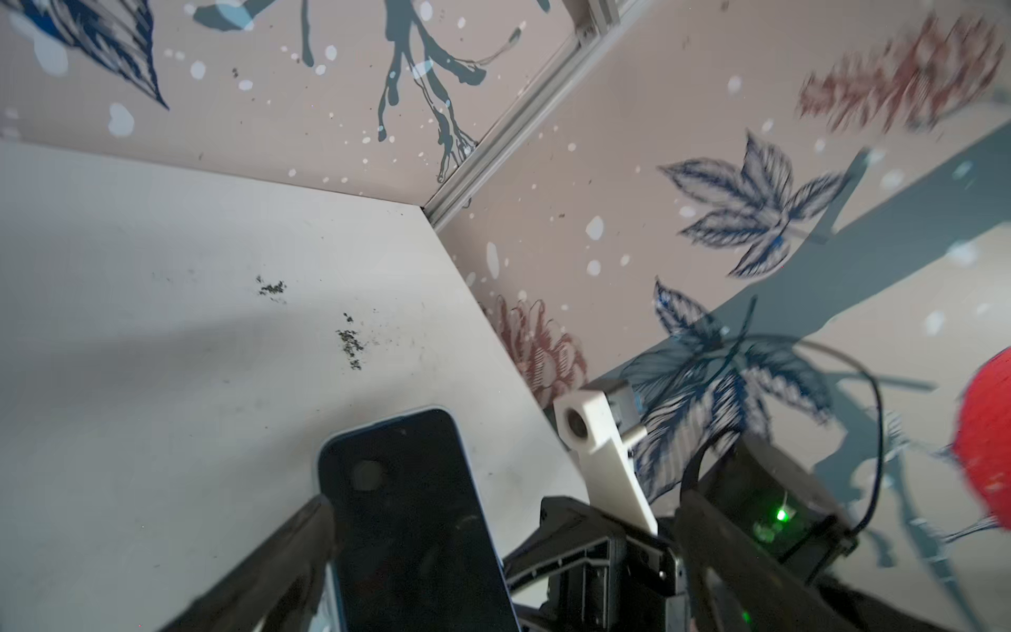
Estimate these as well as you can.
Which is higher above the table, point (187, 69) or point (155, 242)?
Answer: Point (187, 69)
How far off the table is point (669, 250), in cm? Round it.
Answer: Approx. 30 cm
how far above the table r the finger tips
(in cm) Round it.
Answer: Approx. 24 cm
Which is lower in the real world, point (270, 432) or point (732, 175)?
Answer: Point (270, 432)
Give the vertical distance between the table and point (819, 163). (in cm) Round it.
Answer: Approx. 49 cm
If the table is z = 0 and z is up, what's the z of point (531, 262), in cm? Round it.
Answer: Approx. 10 cm
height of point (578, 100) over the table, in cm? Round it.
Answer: Approx. 32 cm
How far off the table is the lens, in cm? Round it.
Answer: Approx. 31 cm
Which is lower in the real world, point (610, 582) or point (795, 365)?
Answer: Point (610, 582)
